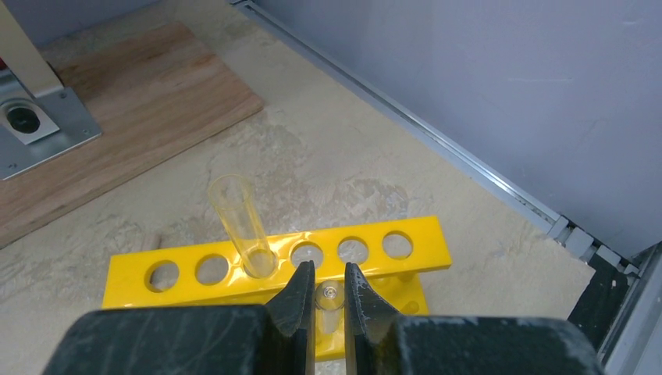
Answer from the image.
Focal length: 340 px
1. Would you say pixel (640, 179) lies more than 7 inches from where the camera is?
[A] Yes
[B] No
A
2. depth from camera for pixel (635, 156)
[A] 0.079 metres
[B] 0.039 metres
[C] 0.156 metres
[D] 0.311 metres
D
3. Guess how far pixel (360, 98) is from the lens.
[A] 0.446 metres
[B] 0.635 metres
A
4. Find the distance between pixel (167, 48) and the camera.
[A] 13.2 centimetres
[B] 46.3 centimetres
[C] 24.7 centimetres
B
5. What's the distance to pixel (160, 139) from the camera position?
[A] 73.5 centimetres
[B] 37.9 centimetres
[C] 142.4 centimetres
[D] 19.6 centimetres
B
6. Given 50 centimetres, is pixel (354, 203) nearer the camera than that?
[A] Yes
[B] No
A
